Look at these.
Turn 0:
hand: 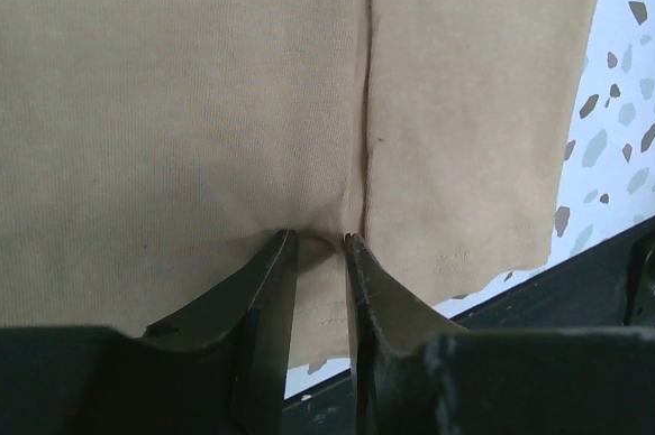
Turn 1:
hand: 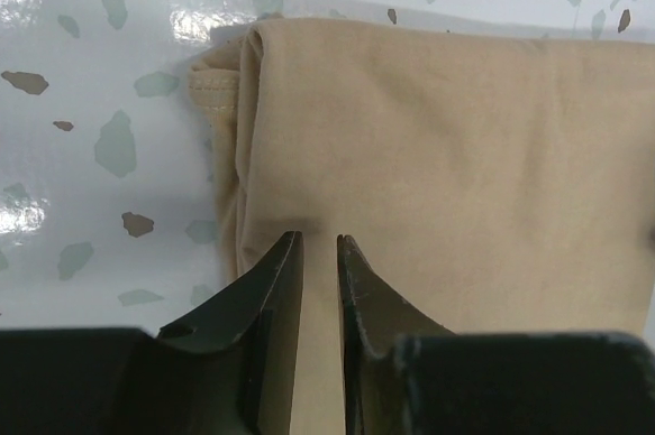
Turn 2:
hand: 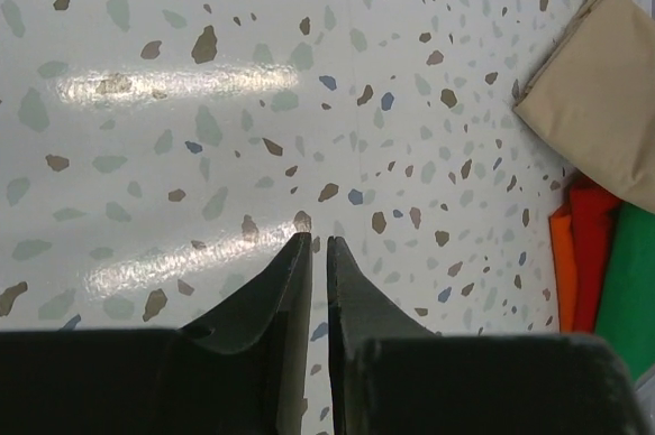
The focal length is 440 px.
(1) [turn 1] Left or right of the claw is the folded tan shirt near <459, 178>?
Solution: Right, as far as I can tell.
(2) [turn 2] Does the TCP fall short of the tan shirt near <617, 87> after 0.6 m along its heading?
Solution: No.
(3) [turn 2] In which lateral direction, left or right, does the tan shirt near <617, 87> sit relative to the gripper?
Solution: Right, no doubt.
